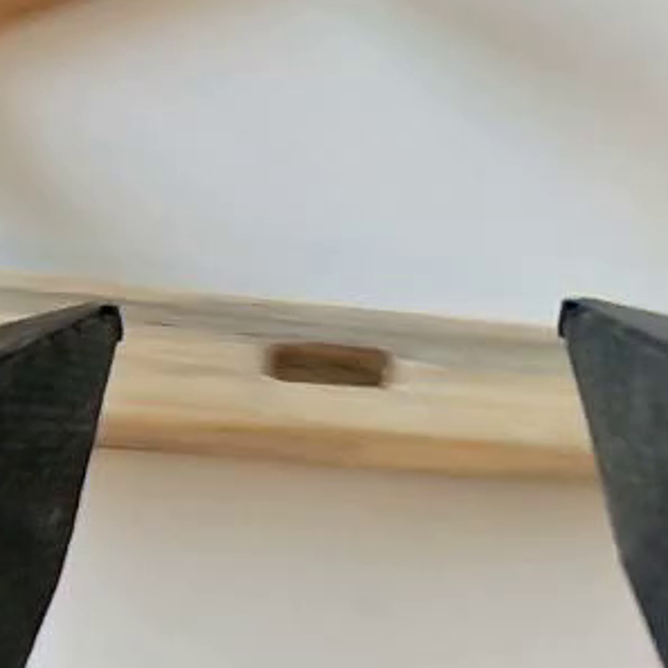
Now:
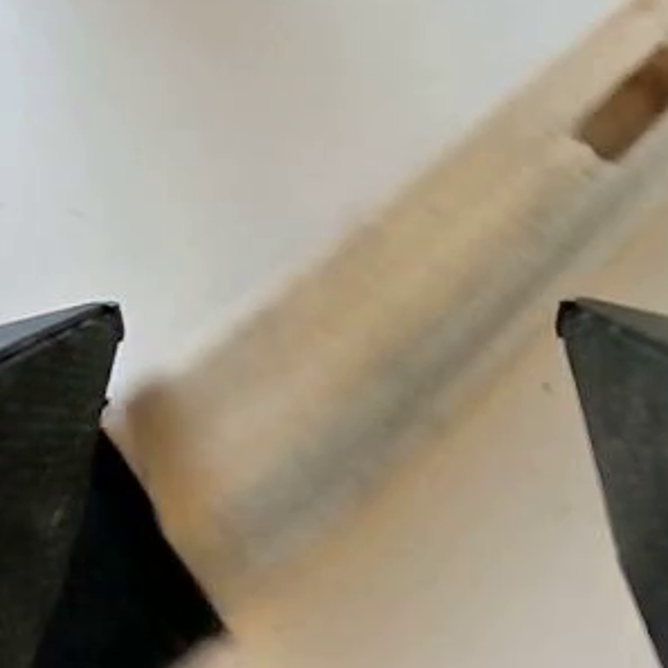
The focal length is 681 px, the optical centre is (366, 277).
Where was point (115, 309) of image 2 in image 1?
on the gripper
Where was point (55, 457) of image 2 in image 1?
on the gripper
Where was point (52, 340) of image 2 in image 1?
on the gripper
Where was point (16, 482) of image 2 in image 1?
on the gripper
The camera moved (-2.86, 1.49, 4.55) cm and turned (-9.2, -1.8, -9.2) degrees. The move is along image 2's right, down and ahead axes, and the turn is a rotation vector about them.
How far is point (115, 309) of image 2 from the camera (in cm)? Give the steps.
Match in image 1: it moves with the camera, so can't triangulate
Depth by eye ≈ 9.6 cm
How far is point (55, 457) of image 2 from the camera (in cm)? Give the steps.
Match in image 1: it moves with the camera, so can't triangulate
Depth by eye ≈ 8.0 cm
